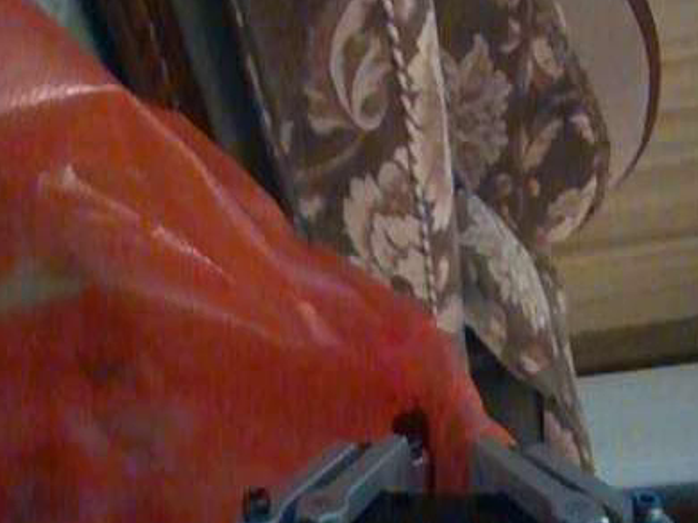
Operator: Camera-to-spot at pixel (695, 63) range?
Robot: 2.26 metres
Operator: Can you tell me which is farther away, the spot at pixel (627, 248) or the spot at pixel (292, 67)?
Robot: the spot at pixel (627, 248)
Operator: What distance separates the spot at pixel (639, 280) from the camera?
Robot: 2.91 metres
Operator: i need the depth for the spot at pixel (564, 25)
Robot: 1.41 metres
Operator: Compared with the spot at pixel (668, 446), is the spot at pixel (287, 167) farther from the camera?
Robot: no
